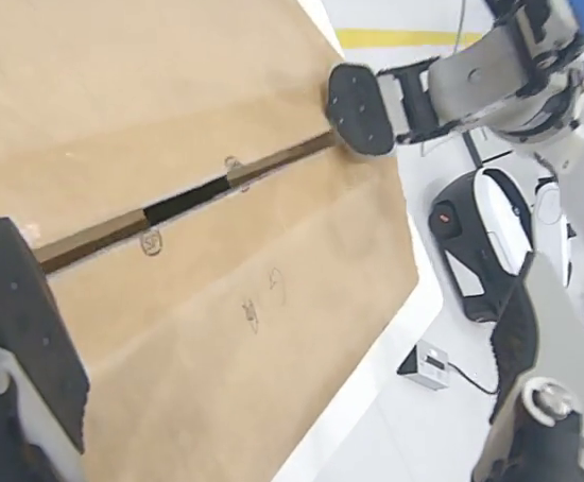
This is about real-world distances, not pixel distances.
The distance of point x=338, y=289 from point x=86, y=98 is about 164 mm.
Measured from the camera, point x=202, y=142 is 230 mm away.
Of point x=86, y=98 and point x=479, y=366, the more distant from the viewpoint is point x=479, y=366.
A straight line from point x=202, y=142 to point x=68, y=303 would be 102 mm long.
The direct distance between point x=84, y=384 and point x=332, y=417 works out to 443 mm.
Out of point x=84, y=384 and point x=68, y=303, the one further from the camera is point x=68, y=303.
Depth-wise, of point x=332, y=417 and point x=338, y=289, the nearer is point x=338, y=289.
